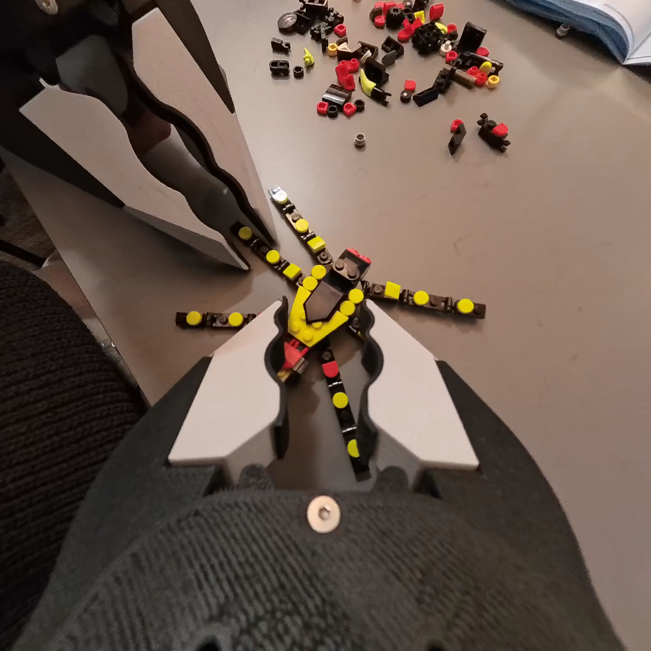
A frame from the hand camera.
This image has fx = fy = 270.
the spot at pixel (163, 133) vs the spot at pixel (59, 7) nearer camera: The spot at pixel (59, 7)
the spot at pixel (564, 470) camera range: 14.0 centimeters
the spot at pixel (55, 81)/the spot at pixel (537, 253) farther from lens: The spot at pixel (537, 253)
depth to the spot at pixel (252, 230): 17.5 centimeters
